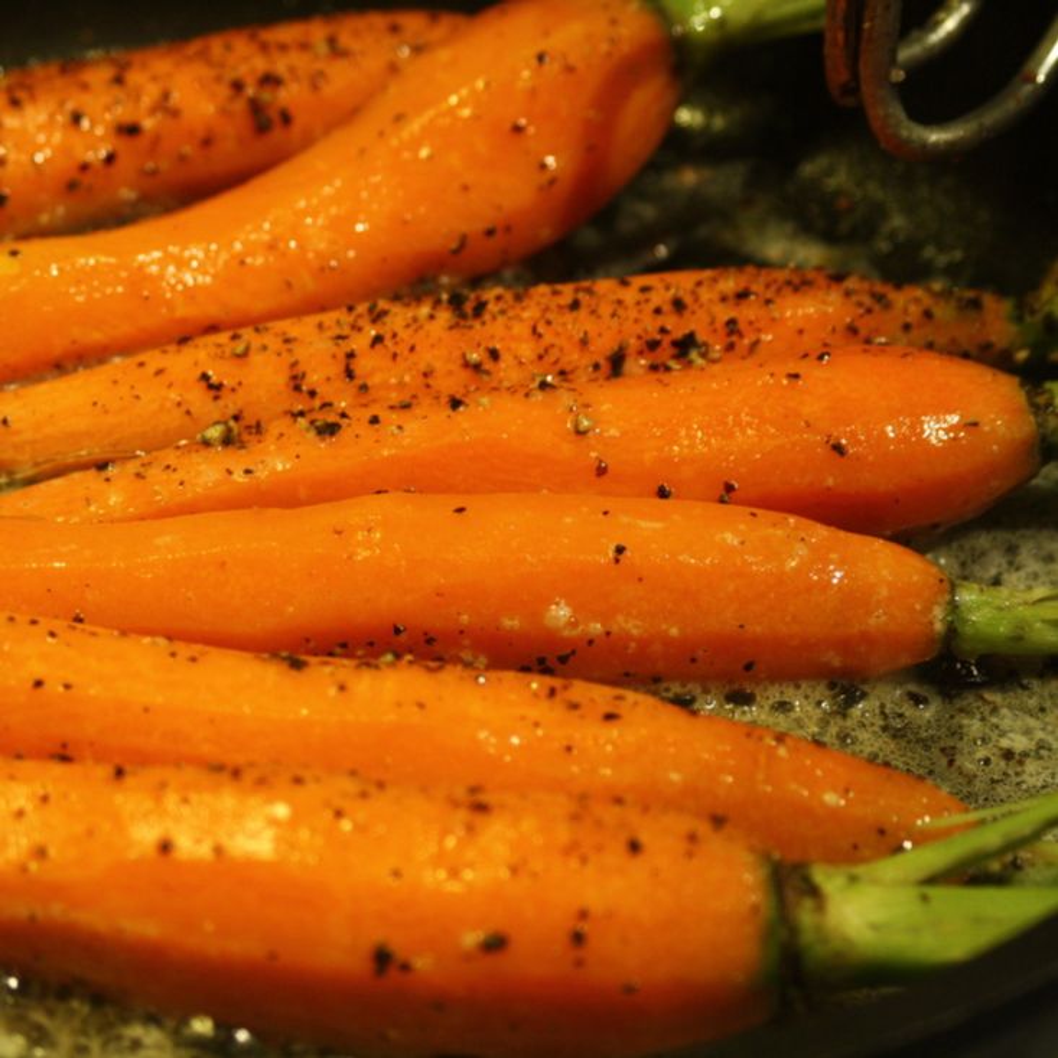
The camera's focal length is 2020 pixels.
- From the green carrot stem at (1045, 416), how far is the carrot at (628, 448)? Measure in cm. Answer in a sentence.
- The green carrot stem at (1045, 416) and the carrot at (628, 448) are 5.2 centimetres apart.
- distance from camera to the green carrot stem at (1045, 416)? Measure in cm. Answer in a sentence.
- From the viewpoint of this photo, the green carrot stem at (1045, 416) is 24.9 centimetres away.
